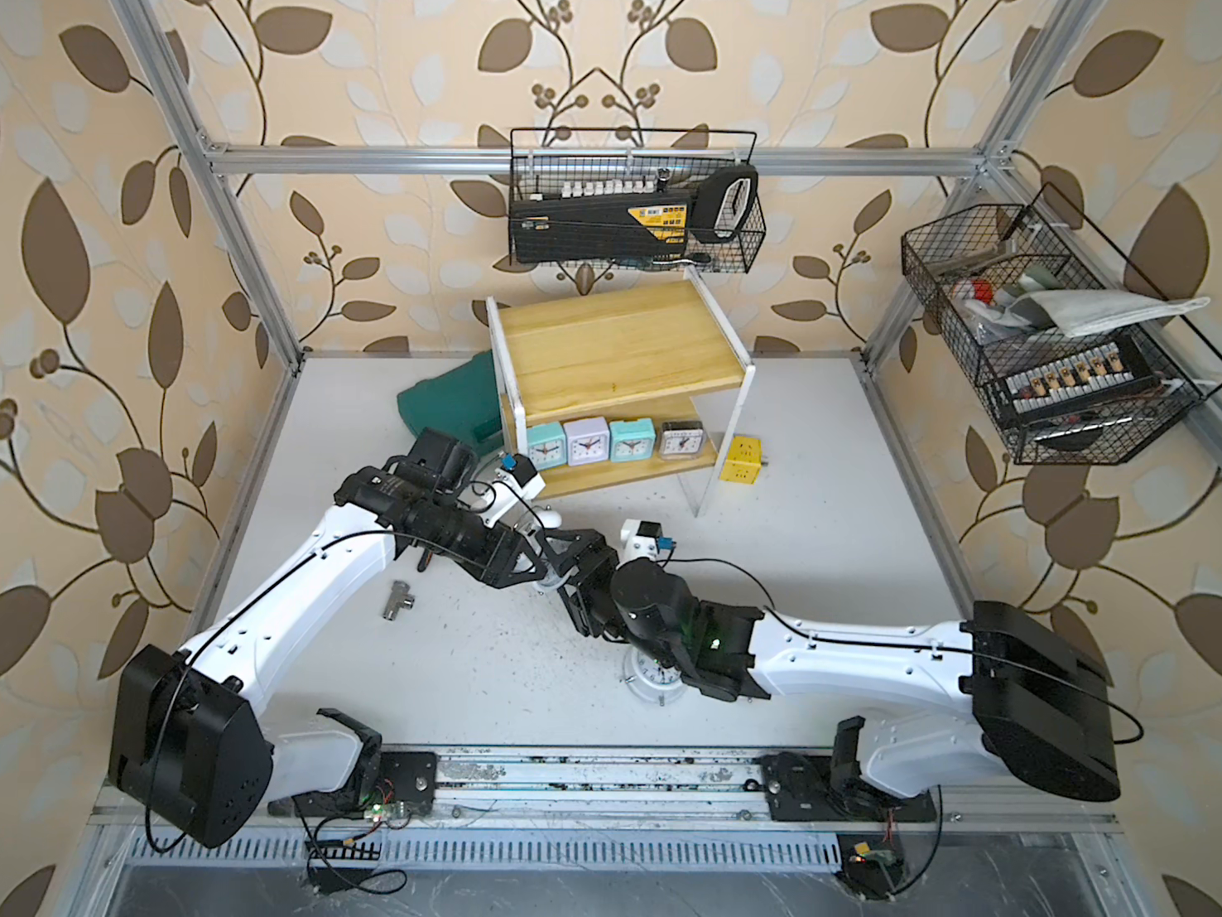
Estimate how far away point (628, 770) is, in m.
0.769
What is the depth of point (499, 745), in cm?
79.4
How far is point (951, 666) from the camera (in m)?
0.456
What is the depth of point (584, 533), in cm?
71.4
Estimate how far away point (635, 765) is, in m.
0.771
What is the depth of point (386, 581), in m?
0.931
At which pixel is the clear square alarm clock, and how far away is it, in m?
(685, 438), 0.847 m
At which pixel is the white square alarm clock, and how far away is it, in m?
(586, 441), 0.844 m
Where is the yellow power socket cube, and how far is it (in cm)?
(743, 461), 100.2 cm
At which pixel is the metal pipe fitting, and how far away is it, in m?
(401, 596), 0.898 m
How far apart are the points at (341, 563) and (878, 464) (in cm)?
94.4
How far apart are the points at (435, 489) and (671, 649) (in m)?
0.283
